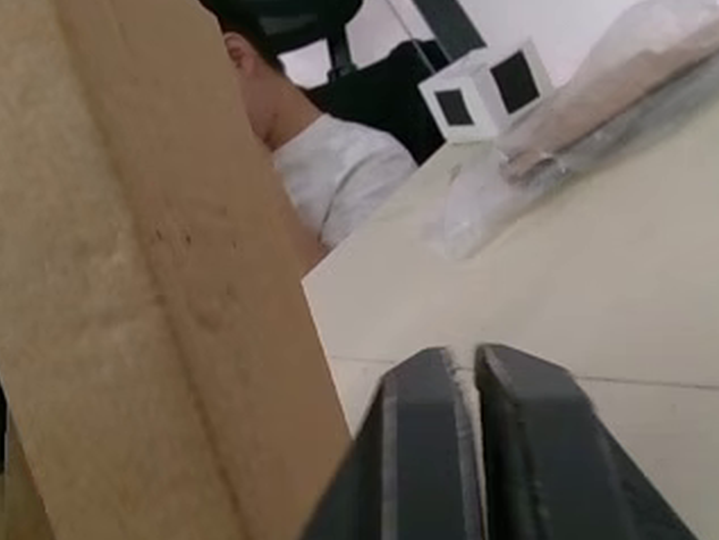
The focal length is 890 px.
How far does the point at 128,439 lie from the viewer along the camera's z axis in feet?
0.274

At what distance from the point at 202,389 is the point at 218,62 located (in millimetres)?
107

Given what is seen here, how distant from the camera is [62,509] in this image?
0.284 ft

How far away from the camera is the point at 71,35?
90 mm

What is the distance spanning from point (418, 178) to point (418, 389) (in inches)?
32.10

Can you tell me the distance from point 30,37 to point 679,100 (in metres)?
0.569

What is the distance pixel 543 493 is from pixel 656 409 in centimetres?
28.8

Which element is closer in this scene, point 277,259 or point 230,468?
point 230,468

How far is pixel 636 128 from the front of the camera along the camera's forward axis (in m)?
0.600

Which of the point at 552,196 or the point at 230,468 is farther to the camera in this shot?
the point at 552,196

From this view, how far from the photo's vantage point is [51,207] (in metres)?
0.086

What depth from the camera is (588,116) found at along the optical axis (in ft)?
2.010

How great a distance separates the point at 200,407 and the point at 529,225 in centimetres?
51.6

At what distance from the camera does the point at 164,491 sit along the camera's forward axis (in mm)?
83

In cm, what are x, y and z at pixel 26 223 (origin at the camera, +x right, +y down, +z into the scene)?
(-3.2, -0.4, 8.7)

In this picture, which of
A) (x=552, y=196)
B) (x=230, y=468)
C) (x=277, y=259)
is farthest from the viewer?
(x=552, y=196)

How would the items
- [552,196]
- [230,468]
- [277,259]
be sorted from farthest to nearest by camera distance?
[552,196], [277,259], [230,468]

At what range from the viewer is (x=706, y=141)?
0.523 m

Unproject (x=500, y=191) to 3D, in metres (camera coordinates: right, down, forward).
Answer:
(0.102, -0.056, 0.641)

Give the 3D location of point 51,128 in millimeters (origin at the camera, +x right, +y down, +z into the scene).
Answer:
(-30, -14, 88)

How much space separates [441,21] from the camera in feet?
3.631
